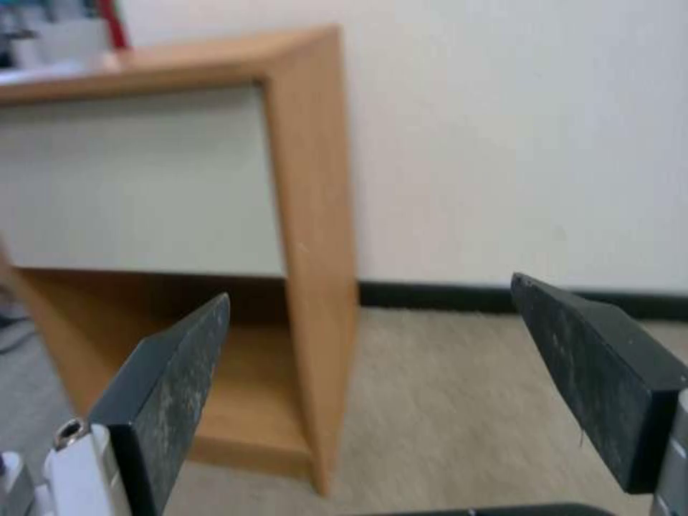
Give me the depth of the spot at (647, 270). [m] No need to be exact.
The depth is 0.67 metres.

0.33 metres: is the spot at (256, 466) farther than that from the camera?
Yes.

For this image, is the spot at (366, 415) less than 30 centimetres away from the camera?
No.

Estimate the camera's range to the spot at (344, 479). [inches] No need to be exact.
21 inches from the camera.

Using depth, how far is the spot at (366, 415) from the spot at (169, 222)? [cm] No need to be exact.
That's roughly 40 centimetres.

